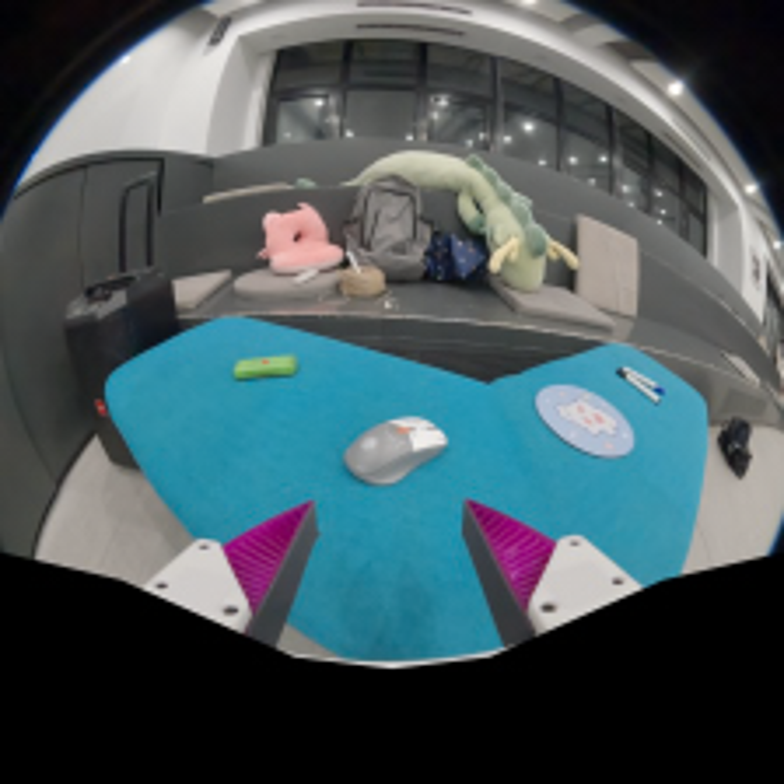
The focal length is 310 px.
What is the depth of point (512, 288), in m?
1.08
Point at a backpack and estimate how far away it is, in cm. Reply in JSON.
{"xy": [386, 229], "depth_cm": 103.9}
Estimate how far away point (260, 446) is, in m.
0.36
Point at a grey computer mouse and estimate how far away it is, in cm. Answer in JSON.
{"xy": [386, 453], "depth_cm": 32.2}
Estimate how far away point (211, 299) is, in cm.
93.7
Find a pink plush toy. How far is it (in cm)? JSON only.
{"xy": [299, 239], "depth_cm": 111.9}
